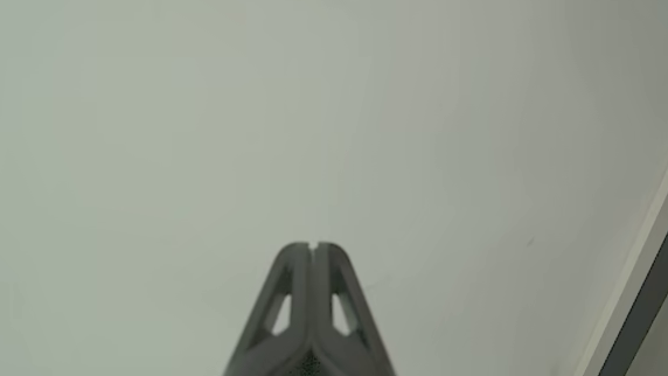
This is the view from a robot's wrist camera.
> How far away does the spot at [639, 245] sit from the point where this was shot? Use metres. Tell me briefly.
Around 0.667 m.
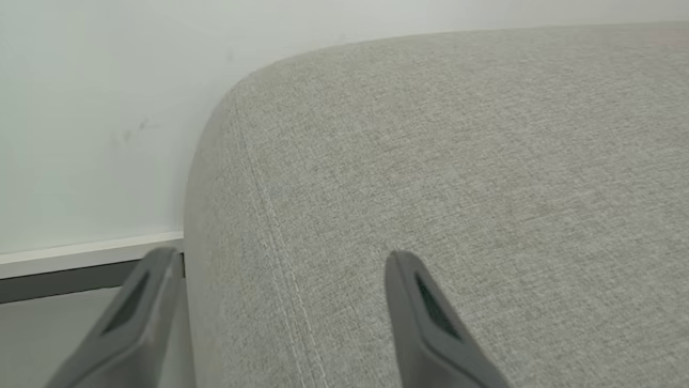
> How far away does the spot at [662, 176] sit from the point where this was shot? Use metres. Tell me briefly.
Around 0.234 m.
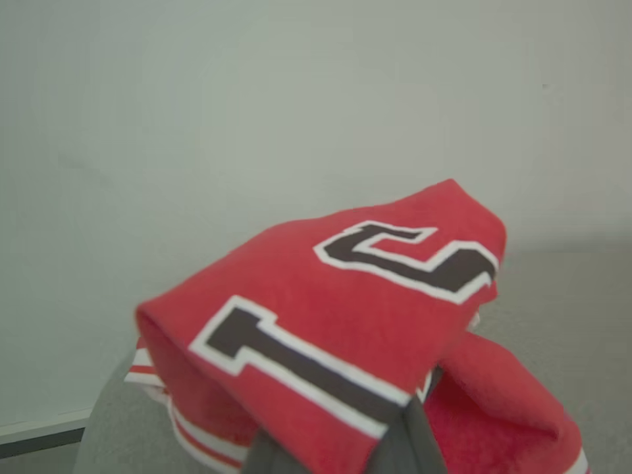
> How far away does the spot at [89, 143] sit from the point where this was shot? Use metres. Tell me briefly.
Around 0.310 m.
